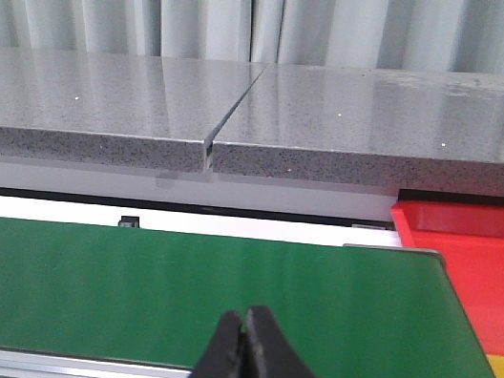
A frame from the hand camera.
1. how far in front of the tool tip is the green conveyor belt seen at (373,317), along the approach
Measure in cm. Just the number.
16.0
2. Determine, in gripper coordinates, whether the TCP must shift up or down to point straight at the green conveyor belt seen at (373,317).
down
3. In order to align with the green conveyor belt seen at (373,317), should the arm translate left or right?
right
